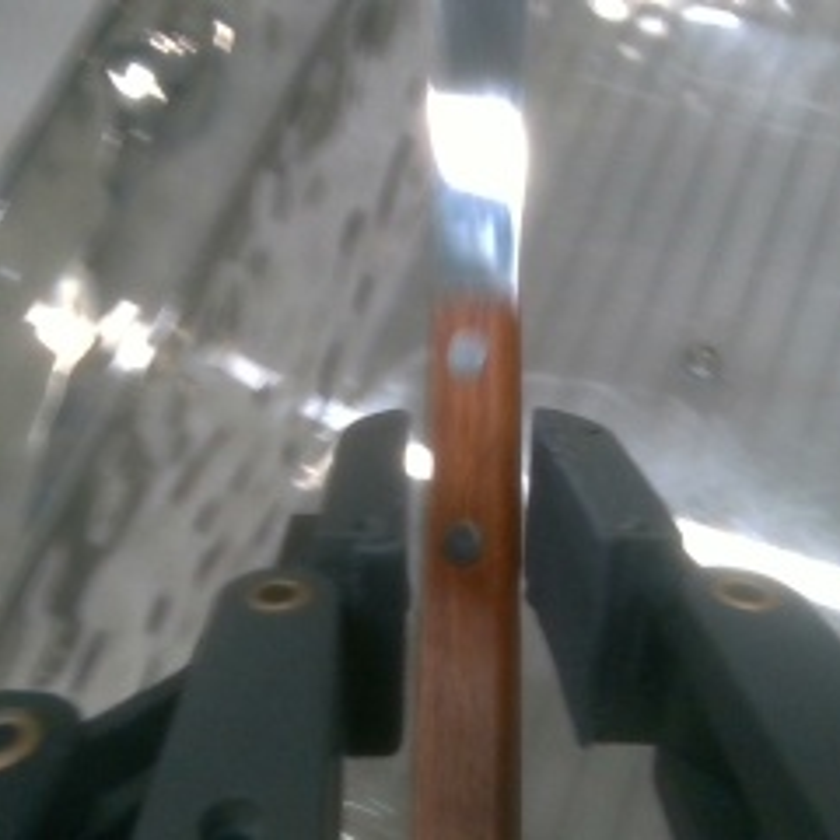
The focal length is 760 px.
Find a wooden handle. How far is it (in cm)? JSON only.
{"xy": [467, 743], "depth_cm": 8.6}
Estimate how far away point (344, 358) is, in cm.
18.8
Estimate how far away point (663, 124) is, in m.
0.197
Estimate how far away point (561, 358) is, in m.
0.180
